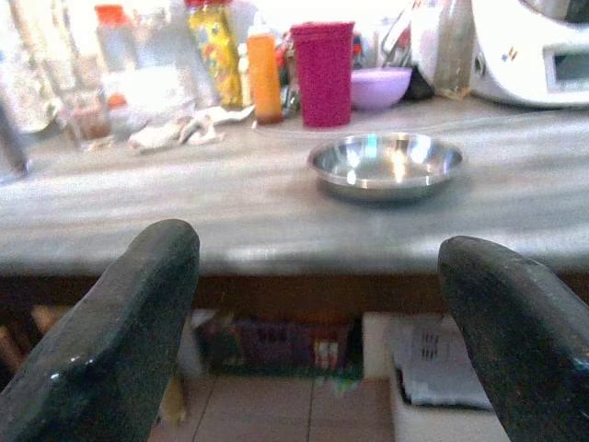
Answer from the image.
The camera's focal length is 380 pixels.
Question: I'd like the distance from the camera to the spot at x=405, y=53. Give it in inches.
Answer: 30.8

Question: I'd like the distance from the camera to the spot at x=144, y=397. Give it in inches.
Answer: 2.7

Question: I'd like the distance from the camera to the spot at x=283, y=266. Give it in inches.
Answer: 11.4

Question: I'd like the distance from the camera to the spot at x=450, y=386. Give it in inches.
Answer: 26.9

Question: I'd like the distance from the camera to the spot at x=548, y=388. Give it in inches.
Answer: 2.4

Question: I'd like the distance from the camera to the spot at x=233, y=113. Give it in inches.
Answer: 29.3

